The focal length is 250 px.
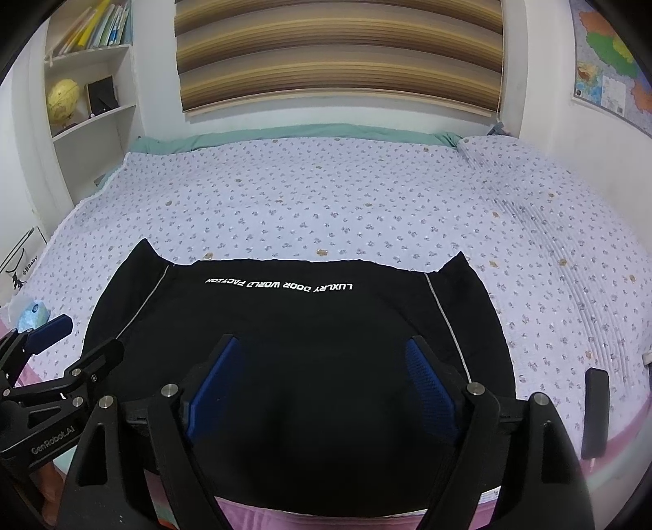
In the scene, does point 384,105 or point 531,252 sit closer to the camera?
point 531,252

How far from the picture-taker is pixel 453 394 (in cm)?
6.8

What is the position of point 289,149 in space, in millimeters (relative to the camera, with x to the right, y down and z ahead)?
(-120, -453, 830)

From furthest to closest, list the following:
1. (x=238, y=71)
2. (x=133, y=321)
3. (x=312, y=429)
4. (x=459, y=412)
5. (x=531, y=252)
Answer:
(x=238, y=71), (x=531, y=252), (x=133, y=321), (x=312, y=429), (x=459, y=412)

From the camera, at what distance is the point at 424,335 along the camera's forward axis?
24.4 cm

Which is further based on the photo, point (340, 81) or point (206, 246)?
point (340, 81)

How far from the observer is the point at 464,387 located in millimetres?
70

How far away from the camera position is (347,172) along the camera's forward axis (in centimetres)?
70.9

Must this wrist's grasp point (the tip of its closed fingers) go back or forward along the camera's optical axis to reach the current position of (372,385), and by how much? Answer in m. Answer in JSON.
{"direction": "forward", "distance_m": 0.069}

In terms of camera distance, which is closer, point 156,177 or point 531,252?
point 531,252

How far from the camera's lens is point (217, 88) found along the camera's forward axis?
2.582ft

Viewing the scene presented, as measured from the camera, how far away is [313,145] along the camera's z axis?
2.745 feet

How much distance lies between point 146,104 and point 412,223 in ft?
4.509

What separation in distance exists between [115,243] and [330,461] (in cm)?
72.9

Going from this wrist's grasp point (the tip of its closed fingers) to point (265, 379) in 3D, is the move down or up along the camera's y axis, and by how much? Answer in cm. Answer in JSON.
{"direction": "down", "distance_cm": 5.2}

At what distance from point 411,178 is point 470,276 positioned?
49.8 cm

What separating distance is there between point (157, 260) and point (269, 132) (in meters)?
0.803

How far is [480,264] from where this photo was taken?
417 millimetres

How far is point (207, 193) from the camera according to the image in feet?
2.136

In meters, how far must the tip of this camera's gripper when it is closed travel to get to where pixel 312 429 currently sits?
0.091

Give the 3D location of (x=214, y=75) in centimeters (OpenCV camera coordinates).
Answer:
(-45.4, -83.9, 74.4)

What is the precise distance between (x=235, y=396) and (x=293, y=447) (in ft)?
0.212

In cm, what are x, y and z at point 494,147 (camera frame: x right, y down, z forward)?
(60.3, -44.6, 65.1)

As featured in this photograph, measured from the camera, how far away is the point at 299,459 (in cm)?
14.9

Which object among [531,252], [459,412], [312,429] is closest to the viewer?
[459,412]

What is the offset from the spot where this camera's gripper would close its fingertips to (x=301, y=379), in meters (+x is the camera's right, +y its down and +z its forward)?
(-0.019, 0.051, 0.071)

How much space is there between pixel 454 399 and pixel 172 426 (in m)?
0.086
